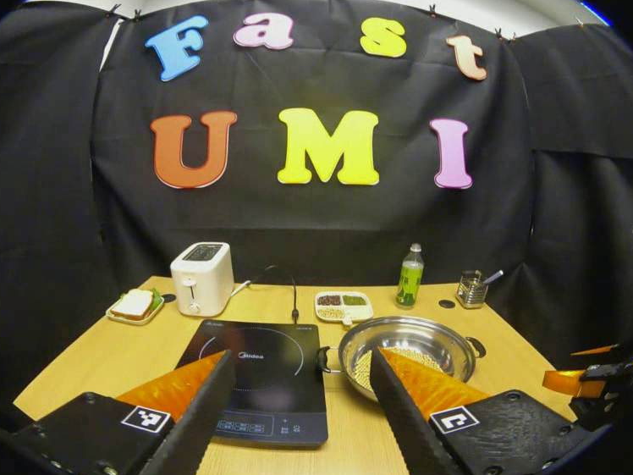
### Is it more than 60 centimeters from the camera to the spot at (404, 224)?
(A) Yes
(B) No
(A) Yes

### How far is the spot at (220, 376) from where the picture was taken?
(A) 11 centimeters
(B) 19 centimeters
(A) 11 centimeters

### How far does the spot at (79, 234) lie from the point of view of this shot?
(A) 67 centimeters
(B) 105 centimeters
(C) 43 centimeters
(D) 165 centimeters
(A) 67 centimeters

